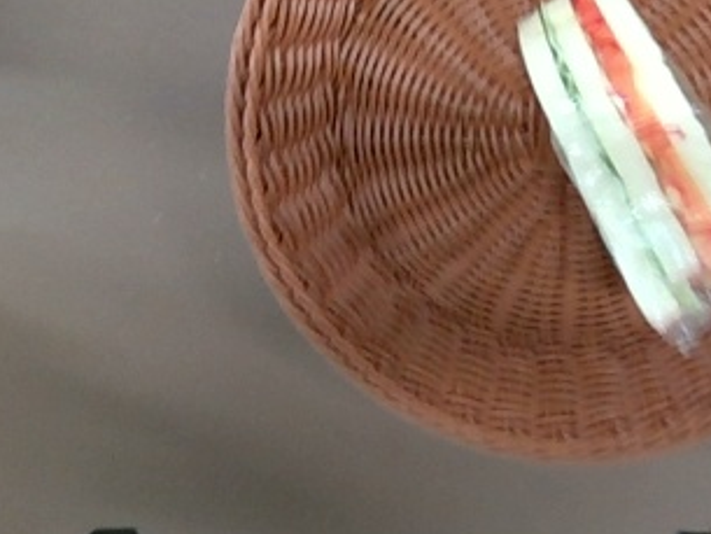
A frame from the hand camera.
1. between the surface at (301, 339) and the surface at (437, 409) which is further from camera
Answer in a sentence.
Of the surface at (301, 339) and the surface at (437, 409), the more distant from the viewpoint is the surface at (301, 339).
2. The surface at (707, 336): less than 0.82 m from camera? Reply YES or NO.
YES
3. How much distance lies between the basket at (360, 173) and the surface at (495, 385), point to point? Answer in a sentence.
The basket at (360, 173) and the surface at (495, 385) are 0.121 m apart.
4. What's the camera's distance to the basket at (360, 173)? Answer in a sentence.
The distance between the lens and the basket at (360, 173) is 0.437 m.
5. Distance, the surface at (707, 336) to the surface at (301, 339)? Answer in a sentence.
The estimated distance from the surface at (301, 339) to the surface at (707, 336) is 0.208 m.
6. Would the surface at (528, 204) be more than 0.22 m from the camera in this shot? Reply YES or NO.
YES
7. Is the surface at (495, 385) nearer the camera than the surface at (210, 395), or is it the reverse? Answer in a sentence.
Looking at the surface at (495, 385) and the surface at (210, 395), the camera sits closer to the surface at (495, 385).
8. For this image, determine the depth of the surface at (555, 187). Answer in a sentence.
In camera coordinates, the surface at (555, 187) has a depth of 0.413 m.
